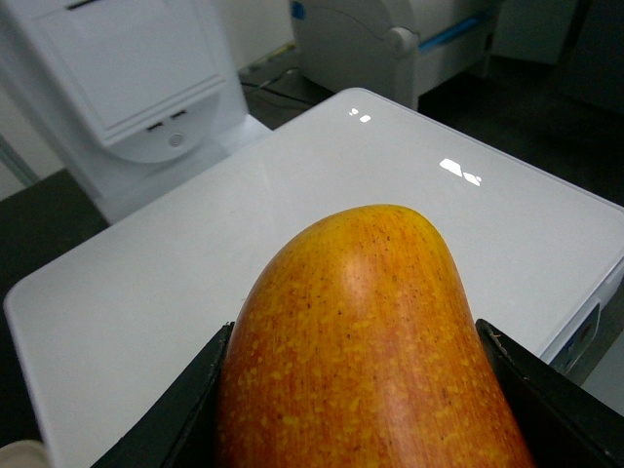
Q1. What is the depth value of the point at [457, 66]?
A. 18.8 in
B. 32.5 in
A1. A.

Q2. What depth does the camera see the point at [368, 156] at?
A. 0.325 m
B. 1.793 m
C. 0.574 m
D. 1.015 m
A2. A.

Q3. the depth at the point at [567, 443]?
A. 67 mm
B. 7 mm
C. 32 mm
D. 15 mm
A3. A.

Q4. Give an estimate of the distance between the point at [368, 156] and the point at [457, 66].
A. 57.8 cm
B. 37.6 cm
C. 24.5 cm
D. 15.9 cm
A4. C.

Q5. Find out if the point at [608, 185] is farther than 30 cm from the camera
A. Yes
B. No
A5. A.

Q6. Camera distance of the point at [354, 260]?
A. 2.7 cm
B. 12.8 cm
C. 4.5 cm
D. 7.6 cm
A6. D.

